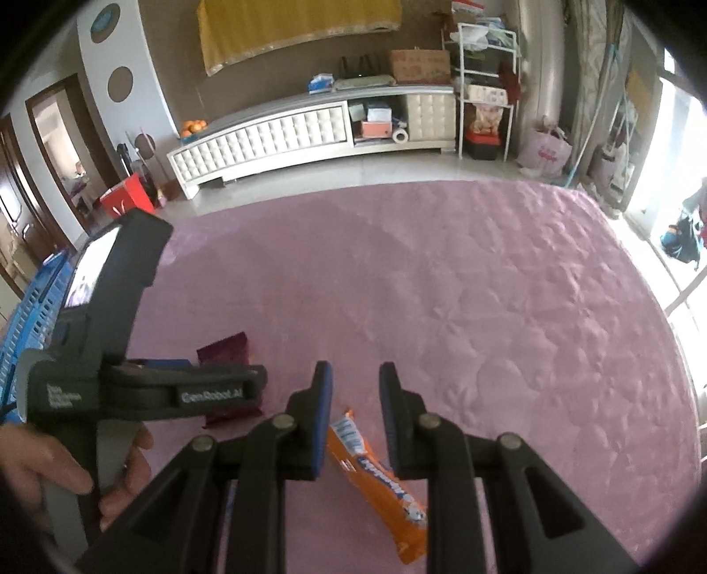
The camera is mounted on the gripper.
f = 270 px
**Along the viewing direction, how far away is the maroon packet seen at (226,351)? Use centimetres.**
Roughly 21 cm.

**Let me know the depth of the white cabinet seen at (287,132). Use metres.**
Roughly 1.23 m.

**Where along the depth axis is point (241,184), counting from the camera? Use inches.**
Roughly 57 in.

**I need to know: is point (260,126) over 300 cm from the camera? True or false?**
False.

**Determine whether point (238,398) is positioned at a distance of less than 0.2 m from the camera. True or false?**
True.

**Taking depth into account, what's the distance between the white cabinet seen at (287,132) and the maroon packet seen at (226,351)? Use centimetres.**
Roughly 142 cm.

